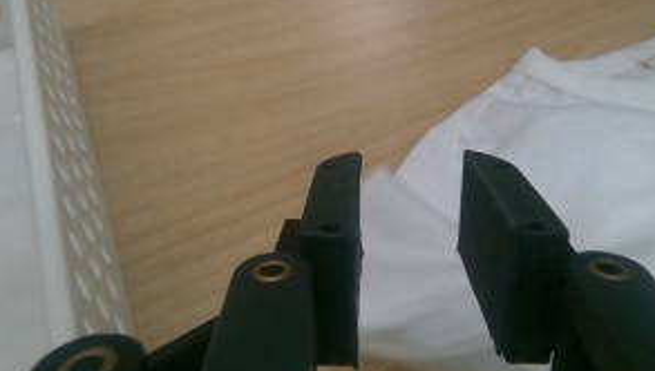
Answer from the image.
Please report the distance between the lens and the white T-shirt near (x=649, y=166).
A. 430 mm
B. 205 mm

B

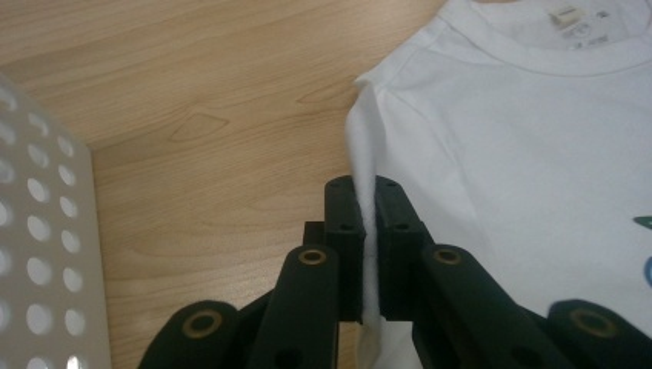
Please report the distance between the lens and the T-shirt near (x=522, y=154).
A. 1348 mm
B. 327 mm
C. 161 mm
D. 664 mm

C

